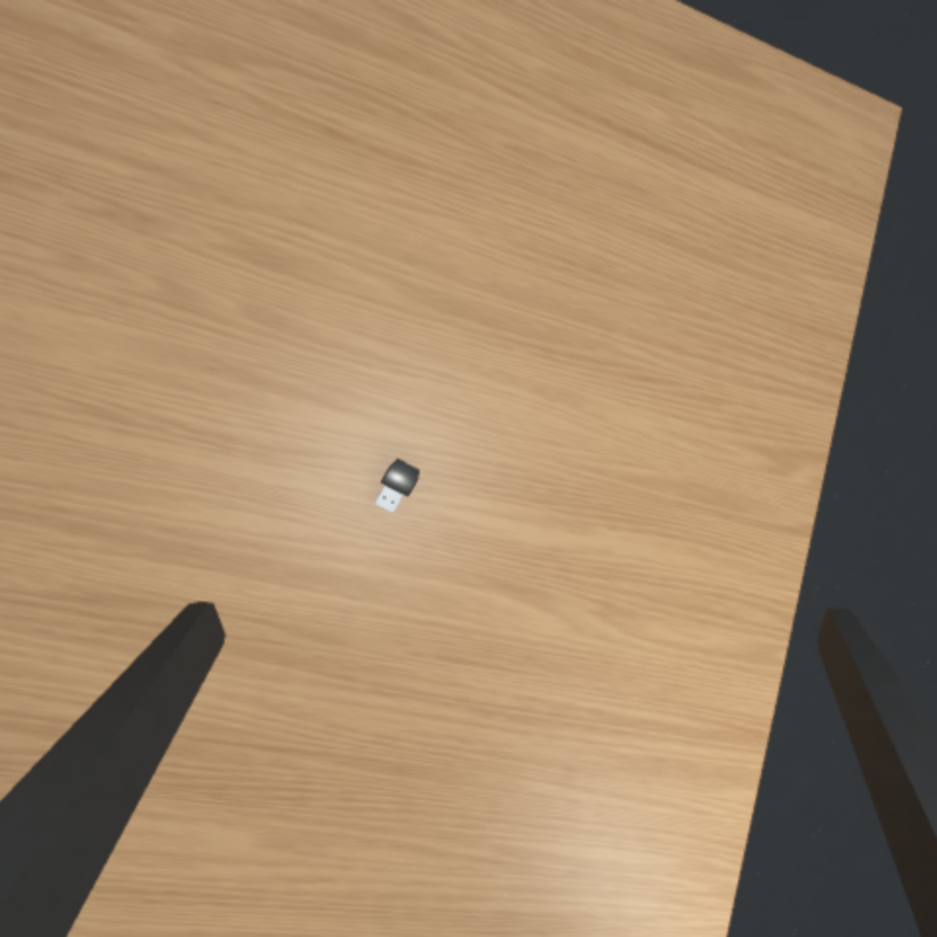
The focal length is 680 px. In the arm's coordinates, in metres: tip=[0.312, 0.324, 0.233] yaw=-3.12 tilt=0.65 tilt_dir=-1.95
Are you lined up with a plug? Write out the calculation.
Plug: pixel (397, 485)
Where the gripper would land if lowered vertically: (419, 519)
Error right in the picture ≈ -0.014 m
Error up in the picture ≈ 0.020 m
Picture right, in the arm's axes = (cos(yaw), sin(yaw)) = (cos(-3.12), sin(-3.12)) = (-1.000, -0.022)
Picture up, in the arm's axes = (-sin(yaw), cos(yaw)) = (0.022, -1.000)
Move = error right · picture right + error up · picture up = -0.014 · (-1.000, -0.022) + 0.020 · (0.022, -1.000) = (0.014, -0.020) m
New position = tip + move = (0.312, 0.324) + (0.014, -0.020) = (0.326, 0.304) m
Distance to move = √(0.014² + (-0.020)²) = 0.024 m
Lined up (within 0.02 m)? 0.024 ≥ 0.02, so no
